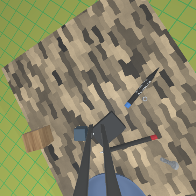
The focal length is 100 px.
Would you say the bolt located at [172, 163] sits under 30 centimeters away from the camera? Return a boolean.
True

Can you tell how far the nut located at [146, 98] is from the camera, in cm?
Roughly 21.3 centimeters from the viewpoint.

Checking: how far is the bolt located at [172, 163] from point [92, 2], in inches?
I'd say 16.0 inches.

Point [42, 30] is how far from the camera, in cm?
25.2 centimeters from the camera.

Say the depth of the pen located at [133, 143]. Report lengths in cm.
The camera is 21.0 centimeters from the pen located at [133, 143].

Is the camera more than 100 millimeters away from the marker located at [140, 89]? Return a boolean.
True

